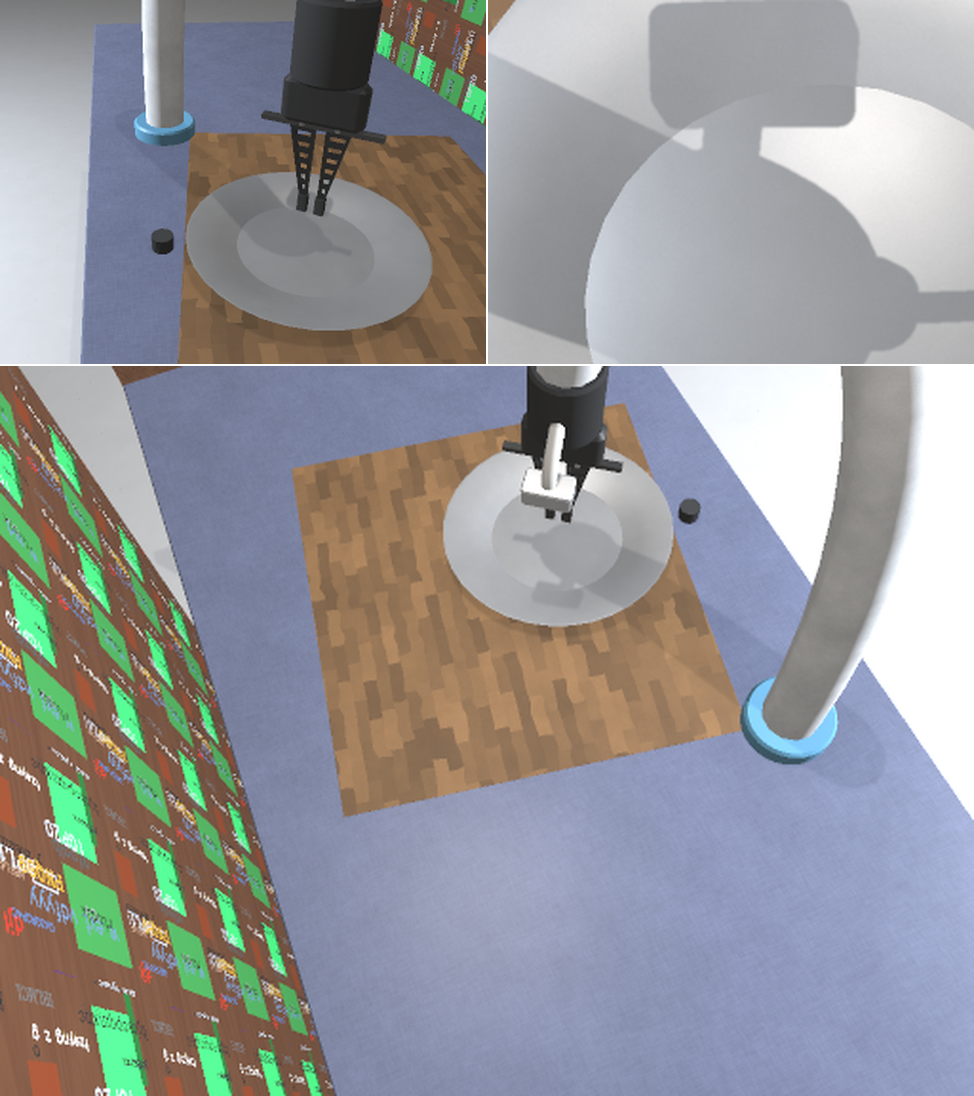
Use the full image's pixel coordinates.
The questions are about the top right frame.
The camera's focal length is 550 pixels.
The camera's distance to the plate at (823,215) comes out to 145 mm.
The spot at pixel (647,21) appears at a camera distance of 136 mm.
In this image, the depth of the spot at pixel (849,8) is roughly 130 mm.
